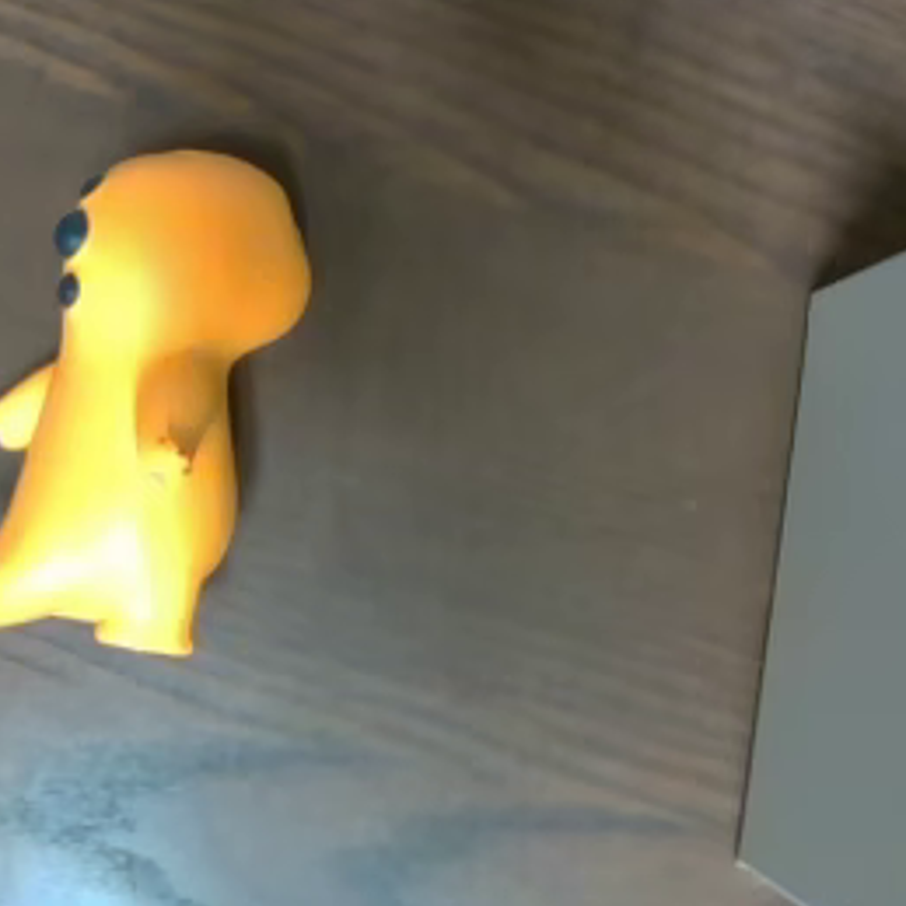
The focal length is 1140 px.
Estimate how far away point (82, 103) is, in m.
0.36
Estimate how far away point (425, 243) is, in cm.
36.6
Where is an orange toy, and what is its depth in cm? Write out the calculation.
Pixel: (187, 285)
Edges: (53, 614), (221, 158)
Size in pixels = sqrt((221 - 53)**2 + (614 - 158)**2) = 486 px
True size ~ 12.9 cm
Depth = focal length * true size / size in pixels = 1140 * 12.9 / 486 = 30.3 cm
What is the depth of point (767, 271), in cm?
37.6
